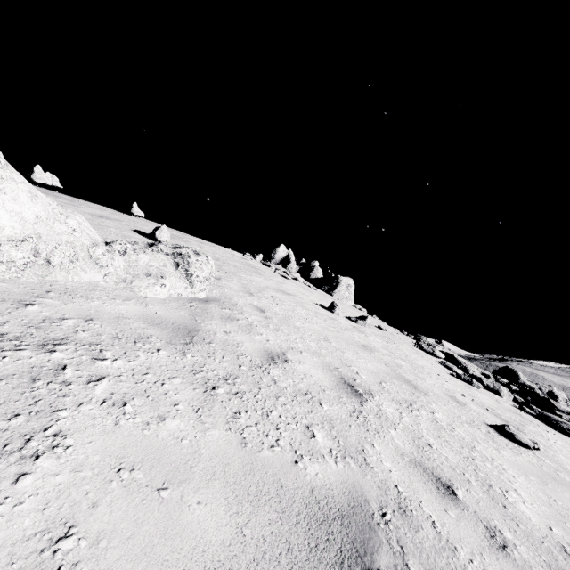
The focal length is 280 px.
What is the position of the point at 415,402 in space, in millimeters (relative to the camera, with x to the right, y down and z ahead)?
(1926, 1729, 4207)

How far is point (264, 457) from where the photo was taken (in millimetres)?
1825

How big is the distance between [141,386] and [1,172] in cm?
310

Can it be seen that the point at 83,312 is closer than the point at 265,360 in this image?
Yes

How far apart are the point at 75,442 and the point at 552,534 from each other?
11.4 feet

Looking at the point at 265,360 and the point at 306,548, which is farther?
the point at 265,360

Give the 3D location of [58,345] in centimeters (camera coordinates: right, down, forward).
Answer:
(-172, 46, 216)

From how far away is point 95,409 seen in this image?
1.68m

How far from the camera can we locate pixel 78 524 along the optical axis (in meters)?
1.08

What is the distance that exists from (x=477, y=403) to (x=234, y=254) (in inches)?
569

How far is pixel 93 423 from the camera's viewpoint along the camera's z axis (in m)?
1.57

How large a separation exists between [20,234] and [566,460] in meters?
8.44

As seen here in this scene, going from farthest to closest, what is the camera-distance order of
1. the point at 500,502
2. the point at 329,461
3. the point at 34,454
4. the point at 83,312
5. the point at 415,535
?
the point at 83,312 → the point at 500,502 → the point at 329,461 → the point at 415,535 → the point at 34,454

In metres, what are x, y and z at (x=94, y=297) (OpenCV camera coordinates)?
(-2.25, 0.15, 3.37)

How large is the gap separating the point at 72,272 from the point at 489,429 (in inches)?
253

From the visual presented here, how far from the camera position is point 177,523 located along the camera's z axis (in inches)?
48.1

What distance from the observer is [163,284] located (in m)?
4.30

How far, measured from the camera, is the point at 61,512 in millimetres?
1097

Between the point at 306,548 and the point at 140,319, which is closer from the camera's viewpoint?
the point at 306,548

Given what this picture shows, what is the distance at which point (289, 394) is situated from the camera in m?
2.83

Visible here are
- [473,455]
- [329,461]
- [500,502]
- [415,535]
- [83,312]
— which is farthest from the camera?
[473,455]

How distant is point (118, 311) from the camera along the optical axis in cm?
324

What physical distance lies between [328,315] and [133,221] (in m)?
8.66
